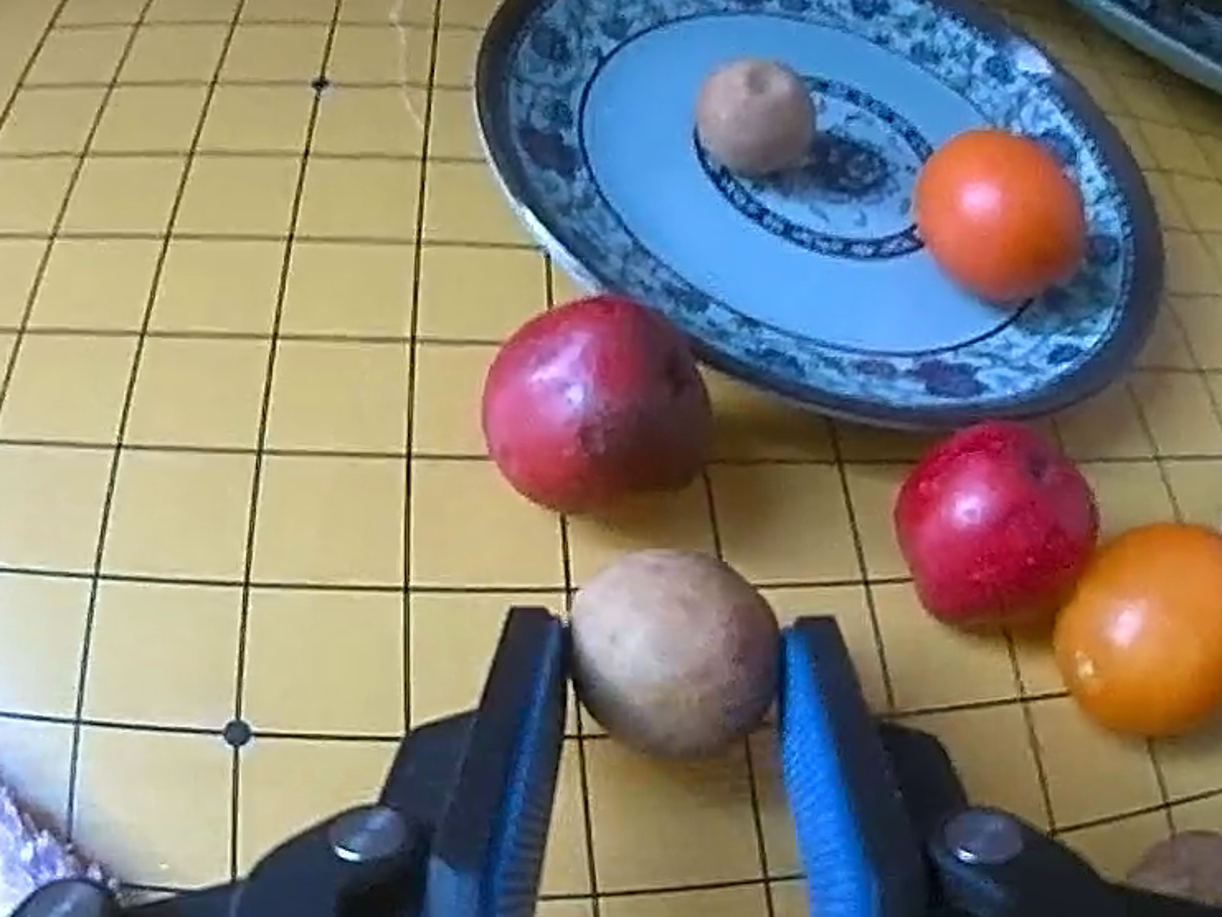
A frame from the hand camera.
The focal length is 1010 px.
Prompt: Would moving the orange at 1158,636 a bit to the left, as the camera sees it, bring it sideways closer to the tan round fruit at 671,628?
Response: yes

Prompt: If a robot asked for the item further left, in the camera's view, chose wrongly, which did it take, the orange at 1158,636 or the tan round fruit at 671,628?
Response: the orange

